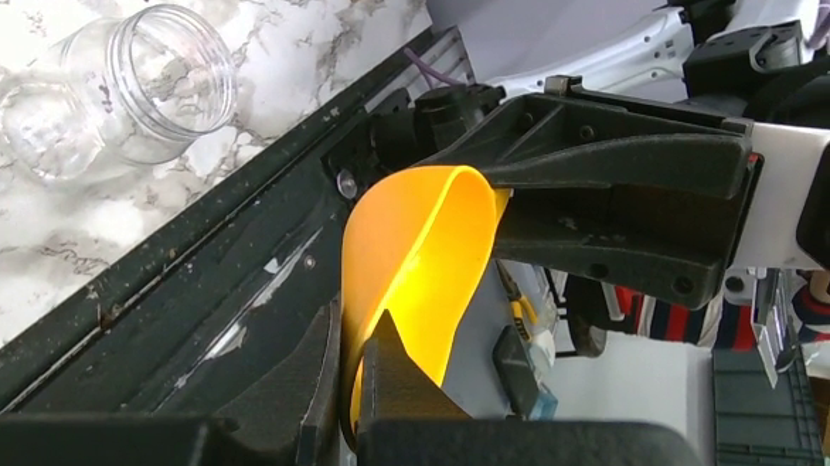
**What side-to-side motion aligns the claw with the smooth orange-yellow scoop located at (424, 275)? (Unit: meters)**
right 0.022

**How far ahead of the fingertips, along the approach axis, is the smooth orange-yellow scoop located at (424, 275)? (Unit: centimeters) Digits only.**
3.9

